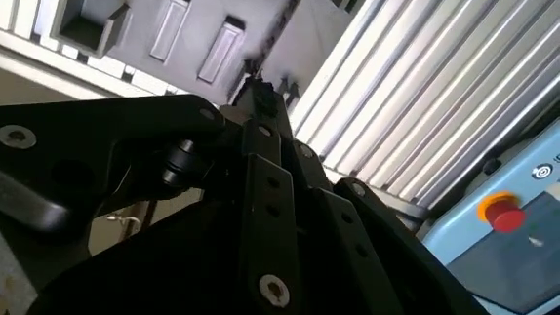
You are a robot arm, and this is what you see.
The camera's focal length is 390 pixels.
Does the red button measure less than 0.01 m from side to side?
No
What distance separates the red button from the camera, in metres?
Around 0.337 m
